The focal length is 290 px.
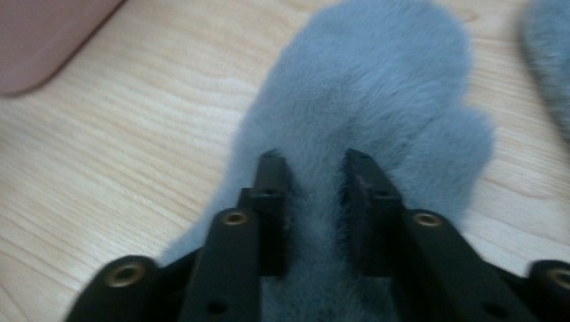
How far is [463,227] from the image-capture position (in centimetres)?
10.5

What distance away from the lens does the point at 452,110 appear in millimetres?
114

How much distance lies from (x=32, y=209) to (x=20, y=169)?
26 mm

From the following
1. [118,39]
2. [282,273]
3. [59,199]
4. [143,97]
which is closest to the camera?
[282,273]

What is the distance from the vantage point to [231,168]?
126 mm

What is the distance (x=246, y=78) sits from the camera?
0.159m

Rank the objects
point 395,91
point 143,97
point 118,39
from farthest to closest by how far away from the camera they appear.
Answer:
point 118,39 → point 143,97 → point 395,91

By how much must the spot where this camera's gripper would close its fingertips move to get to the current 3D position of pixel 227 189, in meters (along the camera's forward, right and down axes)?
(0.002, -0.031, 0.005)

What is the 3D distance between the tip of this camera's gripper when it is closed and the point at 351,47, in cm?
6.4

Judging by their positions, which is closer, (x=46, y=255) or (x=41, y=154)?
(x=46, y=255)

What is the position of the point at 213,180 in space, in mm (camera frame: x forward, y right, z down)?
(135, -33, 9)

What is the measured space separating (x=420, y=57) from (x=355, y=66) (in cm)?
3.0

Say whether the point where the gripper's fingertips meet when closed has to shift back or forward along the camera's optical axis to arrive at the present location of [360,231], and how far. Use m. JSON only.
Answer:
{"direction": "back", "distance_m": 0.033}

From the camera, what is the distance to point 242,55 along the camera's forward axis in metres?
0.167

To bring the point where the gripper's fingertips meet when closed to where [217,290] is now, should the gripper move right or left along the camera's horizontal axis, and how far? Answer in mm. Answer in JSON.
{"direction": "left", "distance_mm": 20}

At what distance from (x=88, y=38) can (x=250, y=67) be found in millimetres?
110

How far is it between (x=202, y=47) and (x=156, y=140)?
6.4cm

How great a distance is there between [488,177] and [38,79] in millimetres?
235

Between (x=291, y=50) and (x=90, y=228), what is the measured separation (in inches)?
4.90

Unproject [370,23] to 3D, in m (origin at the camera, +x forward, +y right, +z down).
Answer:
(0.138, 0.041, -0.065)

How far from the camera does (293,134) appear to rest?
0.113 metres

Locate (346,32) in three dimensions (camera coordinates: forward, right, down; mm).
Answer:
(137, 29, -60)

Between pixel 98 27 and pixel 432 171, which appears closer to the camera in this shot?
pixel 432 171

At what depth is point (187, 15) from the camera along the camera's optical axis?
0.186 metres

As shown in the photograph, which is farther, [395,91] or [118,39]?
[118,39]

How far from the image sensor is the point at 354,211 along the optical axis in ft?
0.288

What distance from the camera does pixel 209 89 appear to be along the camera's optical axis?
0.159 meters
